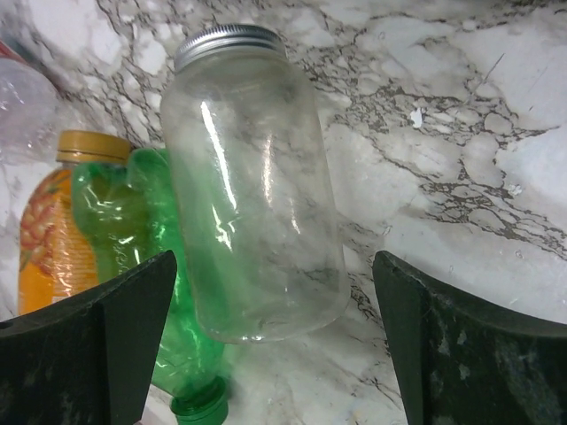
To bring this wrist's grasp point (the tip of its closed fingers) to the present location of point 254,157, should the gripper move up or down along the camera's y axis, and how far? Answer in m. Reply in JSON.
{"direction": "up", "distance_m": 0.043}

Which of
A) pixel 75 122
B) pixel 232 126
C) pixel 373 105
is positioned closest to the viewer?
pixel 232 126

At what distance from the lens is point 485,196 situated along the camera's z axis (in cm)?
16.0

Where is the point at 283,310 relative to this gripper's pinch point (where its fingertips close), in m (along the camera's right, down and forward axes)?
(0.005, 0.018, -0.011)

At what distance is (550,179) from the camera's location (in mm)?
151

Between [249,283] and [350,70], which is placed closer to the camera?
[249,283]

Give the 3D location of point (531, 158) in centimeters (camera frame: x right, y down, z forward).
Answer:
(10.9, -2.5, 15.3)

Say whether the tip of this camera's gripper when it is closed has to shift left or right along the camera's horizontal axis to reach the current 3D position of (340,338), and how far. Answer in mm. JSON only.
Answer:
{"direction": "right", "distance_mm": 35}

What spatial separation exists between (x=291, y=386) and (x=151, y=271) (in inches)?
4.75

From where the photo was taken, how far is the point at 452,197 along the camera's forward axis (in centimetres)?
16.5

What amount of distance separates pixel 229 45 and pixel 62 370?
0.409 ft

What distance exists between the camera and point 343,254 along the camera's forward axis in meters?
0.185

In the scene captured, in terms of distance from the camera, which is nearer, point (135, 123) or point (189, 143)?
point (189, 143)

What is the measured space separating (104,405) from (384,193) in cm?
14.4

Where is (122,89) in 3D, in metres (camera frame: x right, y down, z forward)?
(-0.112, -0.086, 0.237)

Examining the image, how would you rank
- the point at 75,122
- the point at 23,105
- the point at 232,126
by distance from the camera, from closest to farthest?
the point at 232,126 < the point at 23,105 < the point at 75,122

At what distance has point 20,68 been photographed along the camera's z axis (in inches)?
8.54

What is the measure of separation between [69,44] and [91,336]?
25.4 cm

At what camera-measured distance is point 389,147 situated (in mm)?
175

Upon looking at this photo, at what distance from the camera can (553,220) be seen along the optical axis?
0.495ft

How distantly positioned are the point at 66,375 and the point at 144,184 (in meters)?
0.101

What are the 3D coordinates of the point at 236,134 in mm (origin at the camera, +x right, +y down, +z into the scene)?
(-20, -32, 138)

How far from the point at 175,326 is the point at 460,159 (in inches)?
6.25

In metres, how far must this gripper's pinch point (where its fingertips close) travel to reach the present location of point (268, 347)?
0.081

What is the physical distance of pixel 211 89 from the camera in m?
0.141

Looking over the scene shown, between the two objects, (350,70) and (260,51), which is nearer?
(260,51)

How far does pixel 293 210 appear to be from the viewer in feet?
0.473
